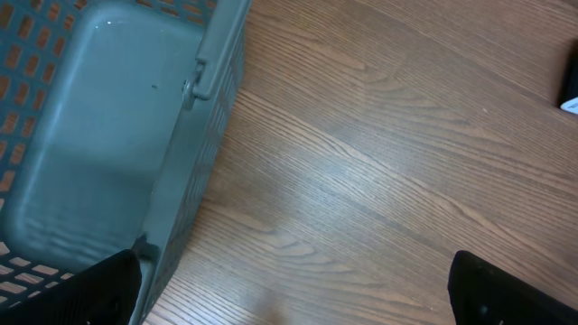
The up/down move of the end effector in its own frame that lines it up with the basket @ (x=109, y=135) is 7 cm down.
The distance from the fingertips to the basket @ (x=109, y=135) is 41 cm.
